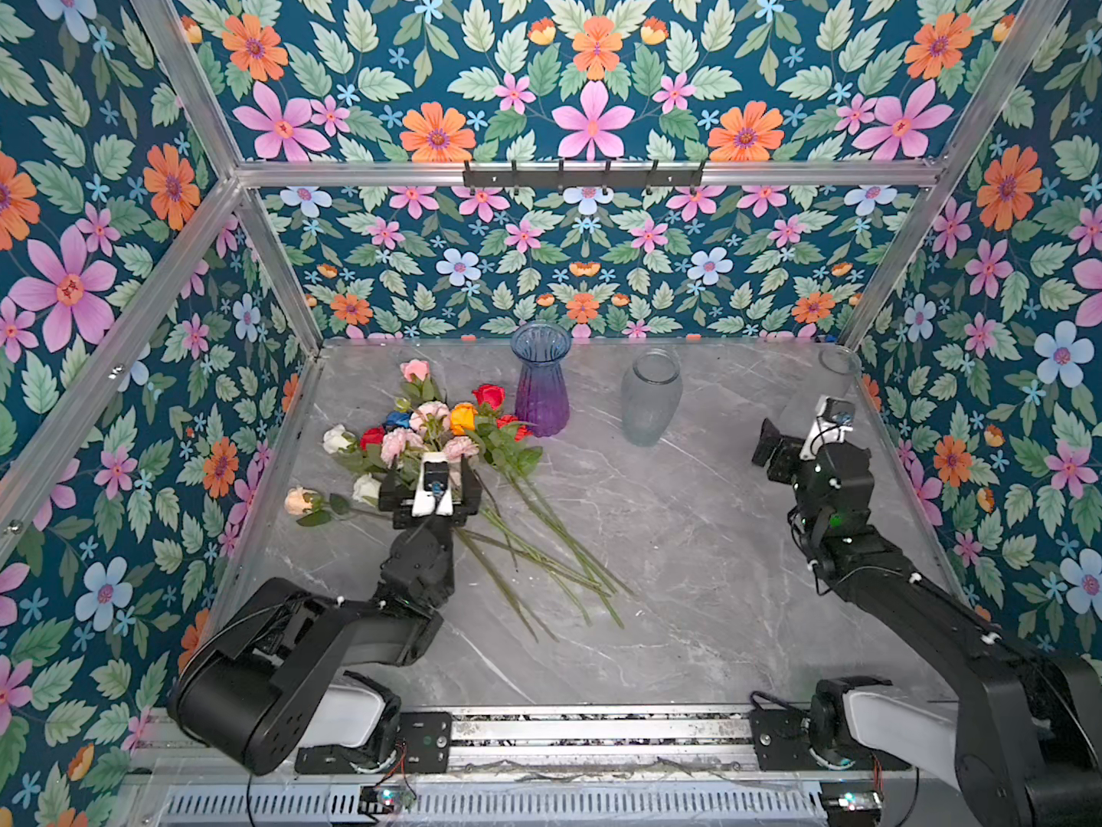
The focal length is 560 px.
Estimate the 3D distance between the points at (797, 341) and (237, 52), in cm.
116.5
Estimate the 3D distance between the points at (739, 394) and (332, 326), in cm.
88.1
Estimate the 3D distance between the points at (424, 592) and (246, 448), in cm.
54.9
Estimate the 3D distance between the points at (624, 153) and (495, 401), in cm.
48.2
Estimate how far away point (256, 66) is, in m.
0.82
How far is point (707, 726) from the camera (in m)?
0.77
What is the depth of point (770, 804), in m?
0.71
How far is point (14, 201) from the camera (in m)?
0.59
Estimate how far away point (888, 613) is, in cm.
56.6
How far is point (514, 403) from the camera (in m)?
1.04
